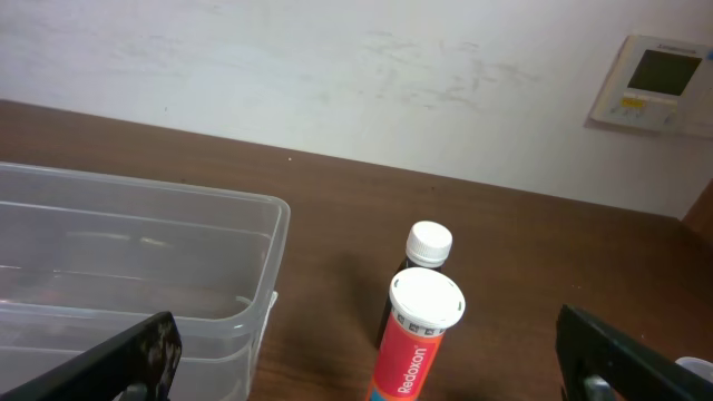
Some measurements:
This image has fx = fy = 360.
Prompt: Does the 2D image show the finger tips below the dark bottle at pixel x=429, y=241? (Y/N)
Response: Y.

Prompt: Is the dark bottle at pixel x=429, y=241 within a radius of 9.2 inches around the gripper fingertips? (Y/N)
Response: Y.

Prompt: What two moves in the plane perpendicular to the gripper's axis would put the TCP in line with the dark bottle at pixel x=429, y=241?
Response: Right: 2.0 inches; down: 2.2 inches.

